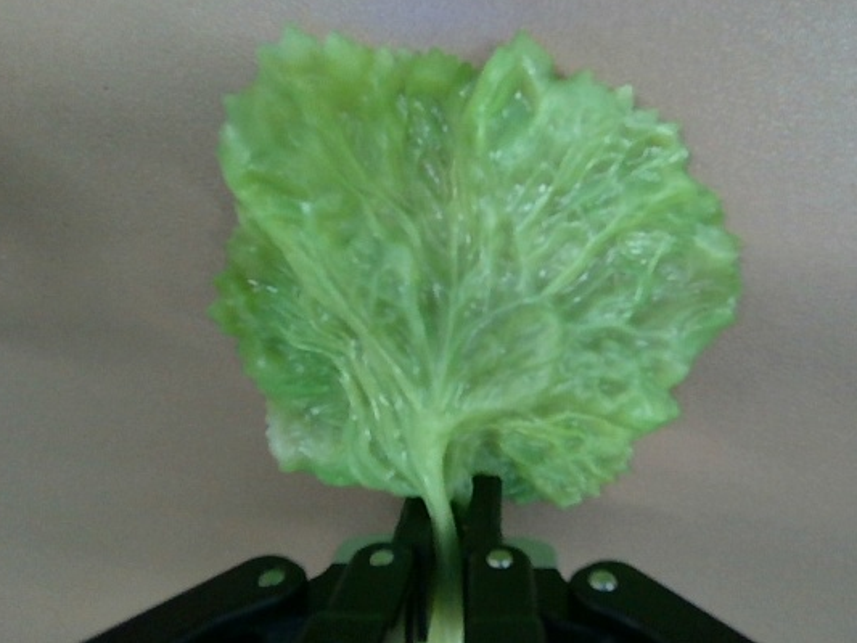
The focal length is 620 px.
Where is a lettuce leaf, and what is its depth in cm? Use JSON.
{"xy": [473, 269], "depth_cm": 12.6}
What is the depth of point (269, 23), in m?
0.133
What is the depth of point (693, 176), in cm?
13.6
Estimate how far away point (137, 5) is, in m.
0.133
